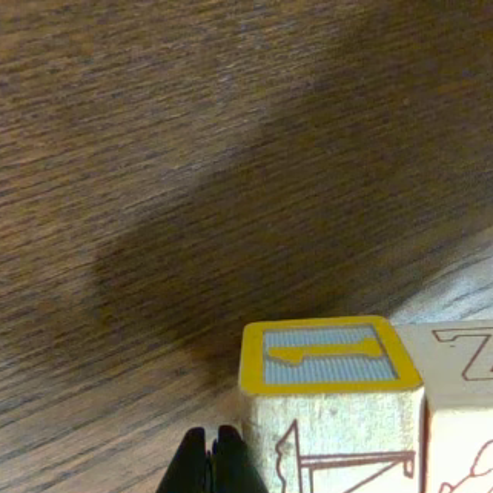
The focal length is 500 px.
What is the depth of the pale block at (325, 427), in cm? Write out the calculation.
Actual size ~ 2.8 cm
Edges: (243, 427), (420, 427)
Size in pixels = 420 - 243 = 177 px
Distance = focal length * actual size / size in pixels = 500 * 2.8 / 177 = 7.9 cm
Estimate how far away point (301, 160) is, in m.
0.10
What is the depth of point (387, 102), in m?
0.11
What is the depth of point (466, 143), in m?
0.12
